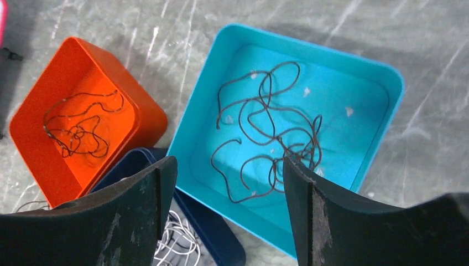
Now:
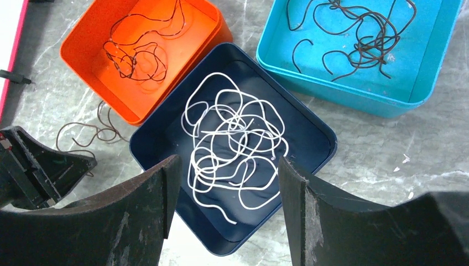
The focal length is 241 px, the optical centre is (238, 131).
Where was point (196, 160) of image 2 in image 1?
hidden
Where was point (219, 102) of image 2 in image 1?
hidden
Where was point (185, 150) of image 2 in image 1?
hidden
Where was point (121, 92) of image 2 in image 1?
[68, 163]
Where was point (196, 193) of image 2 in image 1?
out of view
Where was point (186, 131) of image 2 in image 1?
hidden
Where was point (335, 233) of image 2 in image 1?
on the gripper
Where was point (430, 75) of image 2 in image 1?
hidden
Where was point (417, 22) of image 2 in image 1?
[353, 136]
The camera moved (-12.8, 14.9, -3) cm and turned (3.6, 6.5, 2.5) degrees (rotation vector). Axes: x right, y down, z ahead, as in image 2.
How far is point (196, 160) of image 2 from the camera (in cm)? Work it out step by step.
In image 1: hidden, so can't triangulate
Estimated depth ≈ 32.9 cm
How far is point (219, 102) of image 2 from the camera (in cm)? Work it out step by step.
In image 1: hidden, so can't triangulate
Estimated depth ≈ 33.1 cm
